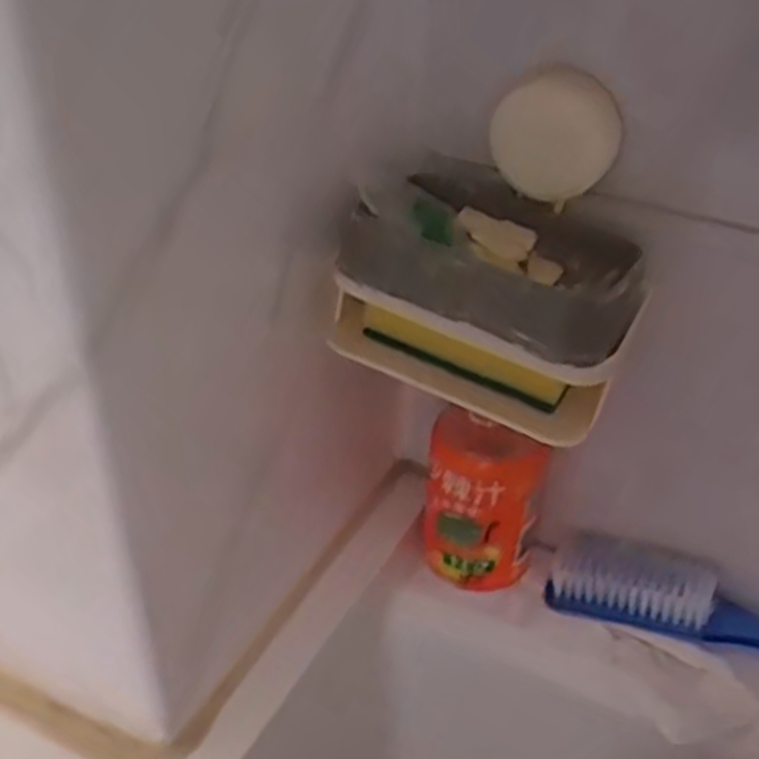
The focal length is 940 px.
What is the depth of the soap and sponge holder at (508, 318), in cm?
42.7
